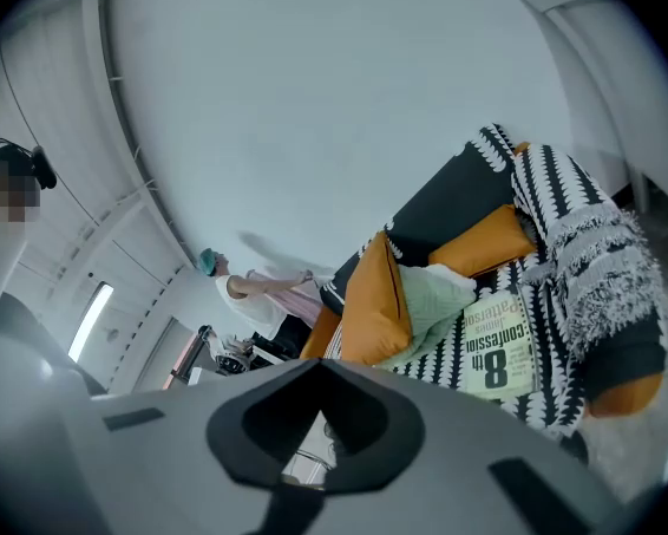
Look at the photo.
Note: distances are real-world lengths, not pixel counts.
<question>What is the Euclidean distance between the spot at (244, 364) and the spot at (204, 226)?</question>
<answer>That's roughly 162.3 cm.</answer>
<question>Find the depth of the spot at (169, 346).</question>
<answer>About 235.3 cm.</answer>
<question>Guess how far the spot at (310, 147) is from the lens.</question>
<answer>66.2 cm or so.</answer>
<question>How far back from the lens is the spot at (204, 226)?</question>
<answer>The camera is 156.6 cm from the spot at (204, 226).</answer>
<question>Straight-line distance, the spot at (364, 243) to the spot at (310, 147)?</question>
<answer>roughly 55.3 cm</answer>
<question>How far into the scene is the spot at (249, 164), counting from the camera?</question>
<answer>Around 83.3 cm.</answer>
